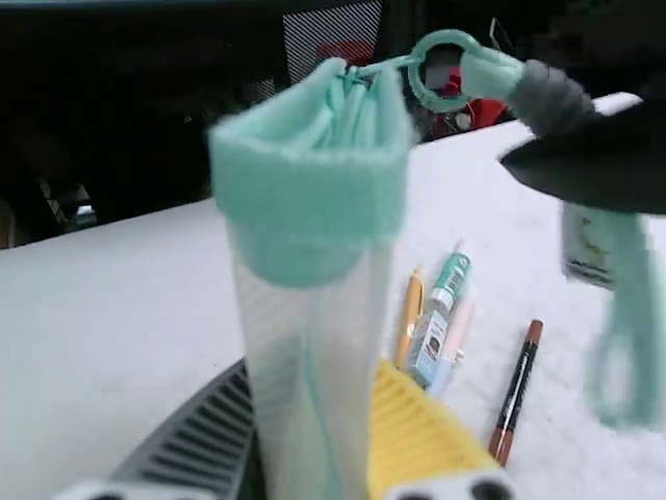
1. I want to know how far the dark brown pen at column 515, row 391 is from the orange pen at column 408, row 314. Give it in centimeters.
9.1 centimeters
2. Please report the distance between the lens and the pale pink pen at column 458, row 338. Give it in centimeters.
34.7 centimeters
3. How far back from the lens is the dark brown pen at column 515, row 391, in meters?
0.313 meters
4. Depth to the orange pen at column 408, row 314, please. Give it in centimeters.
36.0 centimeters
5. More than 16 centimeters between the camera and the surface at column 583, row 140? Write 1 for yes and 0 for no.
0
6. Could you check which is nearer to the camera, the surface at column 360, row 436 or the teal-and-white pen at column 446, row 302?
the surface at column 360, row 436
